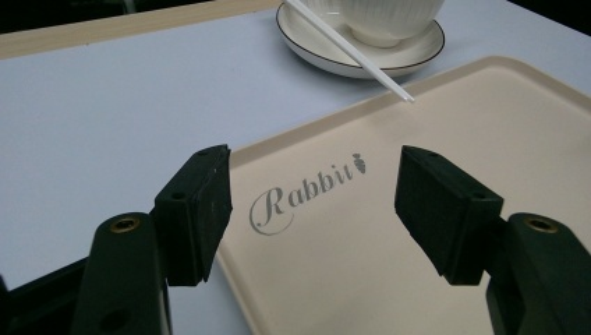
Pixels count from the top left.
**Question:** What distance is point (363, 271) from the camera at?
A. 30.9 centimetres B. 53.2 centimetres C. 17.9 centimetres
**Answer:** C.

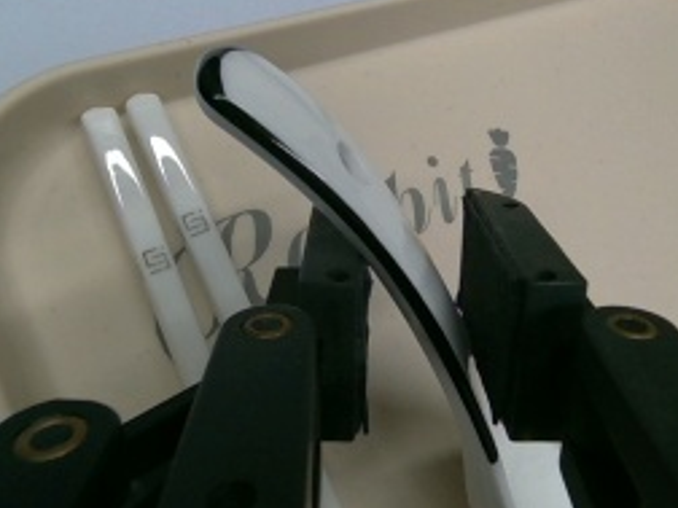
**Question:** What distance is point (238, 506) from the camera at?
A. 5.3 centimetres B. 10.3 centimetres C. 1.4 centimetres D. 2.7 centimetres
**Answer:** A.

